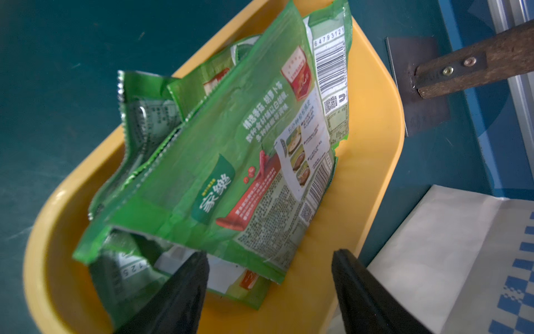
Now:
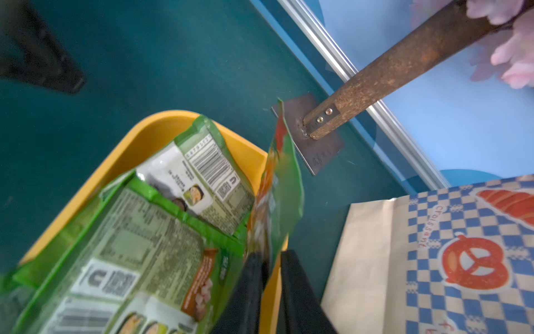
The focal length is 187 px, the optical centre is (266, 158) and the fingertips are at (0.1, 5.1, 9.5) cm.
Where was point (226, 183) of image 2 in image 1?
[334, 97]
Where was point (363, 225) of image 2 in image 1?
[447, 211]
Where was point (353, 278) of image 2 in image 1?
[420, 254]
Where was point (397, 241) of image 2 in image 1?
[498, 242]
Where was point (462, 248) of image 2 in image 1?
out of view
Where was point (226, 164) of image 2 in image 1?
[344, 74]
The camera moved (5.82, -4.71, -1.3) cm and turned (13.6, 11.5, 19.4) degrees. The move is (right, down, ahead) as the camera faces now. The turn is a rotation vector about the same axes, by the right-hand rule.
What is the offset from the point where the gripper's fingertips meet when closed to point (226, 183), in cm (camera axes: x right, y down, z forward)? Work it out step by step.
In image 1: (334, 97)
Lens distortion: small
Corrected for the turn = (334, 97) rotated by (-13.6, -11.5, -19.4) degrees = (277, 133)
Shift in x = 277 - 226 = 51 px
Pixels from centre = 277 - 266 = 11 px
Depth = (focal length * move right - pixels from centre * move ahead) / shift = (187 * 5.82 - 11 * (-1.3)) / 51 = (1088.34 - (-14.3)) / 51 = 1102.64 / 51 = 21.6 cm
Right of the camera ~ -4.7 cm
Down from the camera ~ 2.7 cm
Offset = (right, down, depth) - fingertips = (-4.7, 2.7, 21.6) - (0.1, 5.1, 9.5) = (-4.8, -2.4, 12.1) cm
If I closed now, would that point be between the fingertips? no
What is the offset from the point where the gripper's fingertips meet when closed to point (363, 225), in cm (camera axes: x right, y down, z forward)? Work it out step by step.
In image 1: (447, 211)
Lens distortion: small
Corrected for the turn = (447, 211) rotated by (-13.6, -11.5, -19.4) degrees = (406, 196)
Shift in x = 406 - 363 = 43 px
Pixels from centre = 406 - 266 = 140 px
Depth = (focal length * move right - pixels from centre * move ahead) / shift = (187 * 5.82 - 140 * (-1.3)) / 43 = (1088.34 - (-182)) / 43 = 1270.34 / 43 = 29.5 cm
Right of the camera ~ 15.3 cm
Down from the camera ~ 10.0 cm
Offset = (right, down, depth) - fingertips = (15.3, 10.0, 29.5) - (0.1, 5.1, 9.5) = (15.2, 4.9, 20.0) cm
If I closed now, would that point be between the fingertips? no
